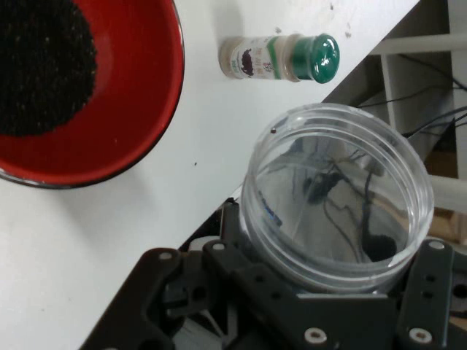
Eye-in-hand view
Considering the gripper fingers open to 2.2 cm, is the green cap seen at x=315, y=55 narrow enough to fit between them? Return a boolean.
Answer:
false
Going from the red bowl seen at x=119, y=127 to the jar seen at x=295, y=57, what are the camera-frame left/right, up/down and forward/back distances? Report lengths in cm.
Answer:
right: 12.5 cm, up: 5.9 cm and forward: 4.6 cm
Say whether the red bowl seen at x=119, y=127 appears up or down from the green cap seen at x=315, y=55 in the image.
Answer:
down
To reach the red bowl seen at x=119, y=127, which way would the green cap seen at x=315, y=55 need to slide across the image, right or left?
Answer:
left
Is the jar broader than 1.4 cm? Return a boolean.
Answer:
true
